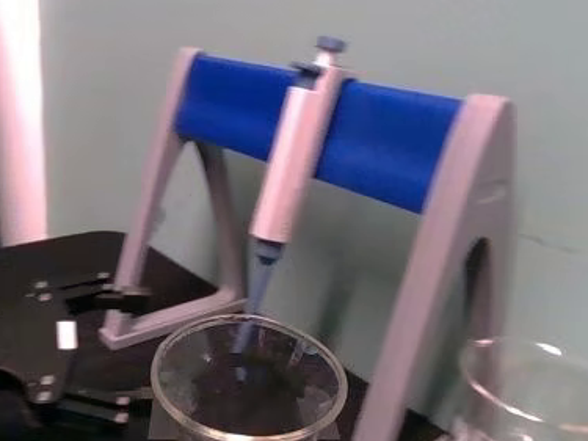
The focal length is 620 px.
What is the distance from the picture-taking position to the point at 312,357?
17.0 cm

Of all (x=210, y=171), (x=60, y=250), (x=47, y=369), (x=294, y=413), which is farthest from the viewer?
(x=60, y=250)

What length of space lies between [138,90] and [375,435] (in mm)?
546

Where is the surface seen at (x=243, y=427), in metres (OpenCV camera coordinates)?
(-0.015, 0.059, 0.176)

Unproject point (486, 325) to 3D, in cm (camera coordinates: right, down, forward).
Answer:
(12.6, 7.0, 42.8)

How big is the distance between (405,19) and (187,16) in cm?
28.4

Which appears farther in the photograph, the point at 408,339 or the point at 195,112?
the point at 195,112

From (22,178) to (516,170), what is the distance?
0.830m

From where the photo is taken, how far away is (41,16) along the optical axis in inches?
36.71

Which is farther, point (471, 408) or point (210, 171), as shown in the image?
point (210, 171)

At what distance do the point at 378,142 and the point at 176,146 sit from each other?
215 millimetres

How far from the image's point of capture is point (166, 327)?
23.44 inches

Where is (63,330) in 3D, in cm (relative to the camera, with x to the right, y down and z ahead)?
(-13.3, 6.3, 34.2)

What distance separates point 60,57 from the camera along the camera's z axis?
906 mm

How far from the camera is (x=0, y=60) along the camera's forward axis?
92.0 centimetres

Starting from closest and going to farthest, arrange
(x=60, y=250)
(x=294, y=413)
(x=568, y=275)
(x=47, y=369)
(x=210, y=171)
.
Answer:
(x=294, y=413) < (x=47, y=369) < (x=568, y=275) < (x=210, y=171) < (x=60, y=250)

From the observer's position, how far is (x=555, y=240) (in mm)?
432

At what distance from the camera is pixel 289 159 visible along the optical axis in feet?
1.335

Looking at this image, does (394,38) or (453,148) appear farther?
(394,38)

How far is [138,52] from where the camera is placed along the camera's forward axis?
2.465ft

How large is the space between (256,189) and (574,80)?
32.3 centimetres

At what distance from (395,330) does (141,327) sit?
0.297m

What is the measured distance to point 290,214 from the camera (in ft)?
1.360
